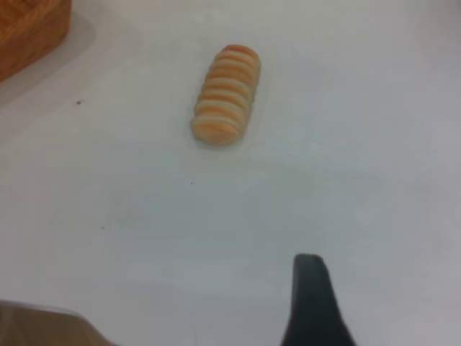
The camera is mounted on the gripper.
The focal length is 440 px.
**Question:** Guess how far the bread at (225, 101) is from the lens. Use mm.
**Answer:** 498 mm.

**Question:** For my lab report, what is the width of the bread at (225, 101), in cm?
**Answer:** 6.1 cm.

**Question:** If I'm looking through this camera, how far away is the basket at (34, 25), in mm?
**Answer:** 495 mm.

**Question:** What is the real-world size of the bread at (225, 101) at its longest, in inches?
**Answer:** 5.0 in.

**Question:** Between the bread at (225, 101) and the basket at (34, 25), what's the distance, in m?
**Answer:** 0.229 m.

